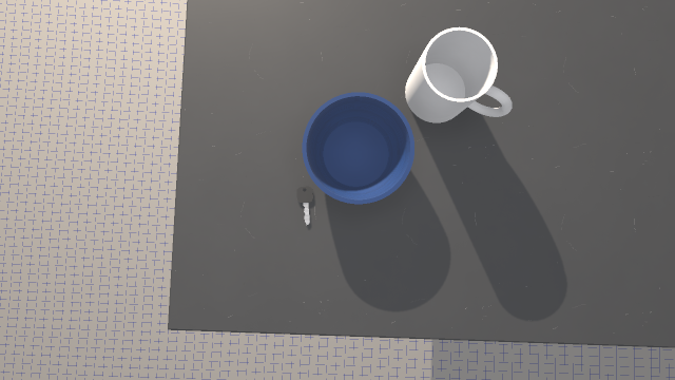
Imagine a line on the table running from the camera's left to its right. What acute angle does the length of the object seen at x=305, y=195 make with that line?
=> 85 deg.
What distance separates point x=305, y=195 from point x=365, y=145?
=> 9.1 centimetres.
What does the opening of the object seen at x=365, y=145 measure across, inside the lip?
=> 11.0 centimetres.
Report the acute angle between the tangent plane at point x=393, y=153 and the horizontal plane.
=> 62 deg.
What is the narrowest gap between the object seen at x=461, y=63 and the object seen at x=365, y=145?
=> 2.5 centimetres.
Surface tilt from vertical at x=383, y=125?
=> 27 deg.
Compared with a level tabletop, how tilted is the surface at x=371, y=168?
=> 0 deg.
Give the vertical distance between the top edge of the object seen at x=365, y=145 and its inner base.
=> 5.0 centimetres.
